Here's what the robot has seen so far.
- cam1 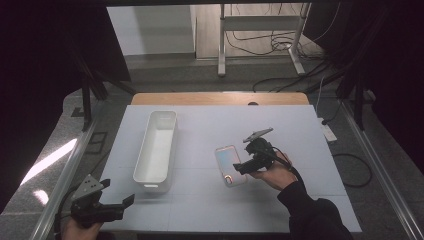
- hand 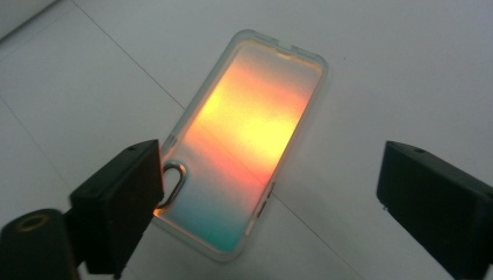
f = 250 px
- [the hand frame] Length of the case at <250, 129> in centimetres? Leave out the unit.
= 15.5
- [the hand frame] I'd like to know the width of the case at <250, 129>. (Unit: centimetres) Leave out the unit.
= 7.6
